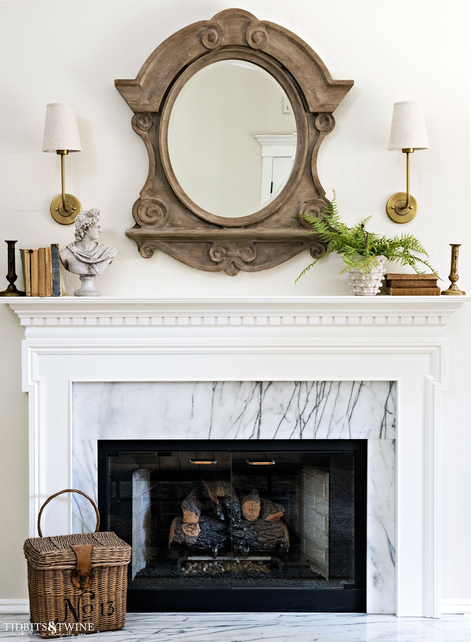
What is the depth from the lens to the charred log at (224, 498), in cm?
244.1
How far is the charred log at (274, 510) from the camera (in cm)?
245.1
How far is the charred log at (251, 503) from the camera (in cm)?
244.1
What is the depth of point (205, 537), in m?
2.434
